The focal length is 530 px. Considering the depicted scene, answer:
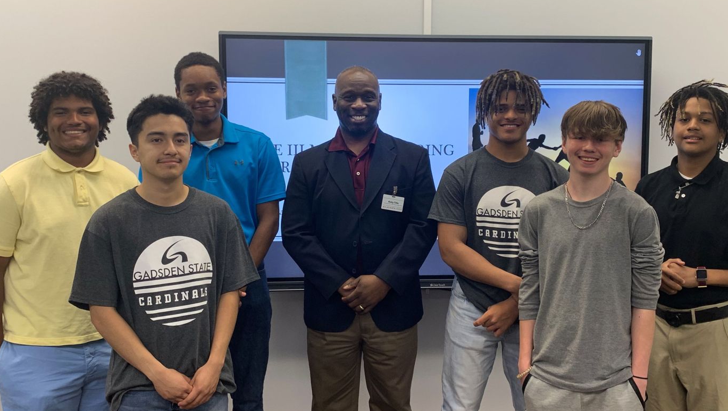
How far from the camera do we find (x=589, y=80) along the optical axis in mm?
2680

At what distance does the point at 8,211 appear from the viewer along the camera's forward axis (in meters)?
1.68

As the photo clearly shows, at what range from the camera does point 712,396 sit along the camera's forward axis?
1.78 meters

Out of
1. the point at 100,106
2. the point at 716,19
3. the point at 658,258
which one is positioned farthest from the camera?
the point at 716,19

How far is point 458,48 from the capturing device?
2.66m

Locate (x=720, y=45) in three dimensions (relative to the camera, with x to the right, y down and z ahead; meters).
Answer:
(1.91, -0.85, 2.80)

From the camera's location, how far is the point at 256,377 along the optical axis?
2111 mm

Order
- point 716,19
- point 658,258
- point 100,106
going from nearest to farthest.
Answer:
point 658,258, point 100,106, point 716,19

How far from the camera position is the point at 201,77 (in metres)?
2.09

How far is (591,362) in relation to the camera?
59.4 inches

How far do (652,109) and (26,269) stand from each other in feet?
9.67

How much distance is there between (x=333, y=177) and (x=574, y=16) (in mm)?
1684

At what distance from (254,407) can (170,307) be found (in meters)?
0.77

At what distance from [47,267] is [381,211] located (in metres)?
1.15

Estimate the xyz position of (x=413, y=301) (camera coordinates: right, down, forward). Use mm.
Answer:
(202, 390, 2154)

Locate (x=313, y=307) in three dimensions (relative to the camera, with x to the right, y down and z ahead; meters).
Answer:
(-0.20, 0.41, 2.15)

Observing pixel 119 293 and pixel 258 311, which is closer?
pixel 119 293

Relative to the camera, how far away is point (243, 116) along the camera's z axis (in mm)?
2666

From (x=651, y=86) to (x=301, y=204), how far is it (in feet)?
6.61

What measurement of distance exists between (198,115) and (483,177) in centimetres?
112

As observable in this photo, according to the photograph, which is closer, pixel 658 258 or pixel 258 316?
pixel 658 258

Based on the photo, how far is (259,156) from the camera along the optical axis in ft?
7.13
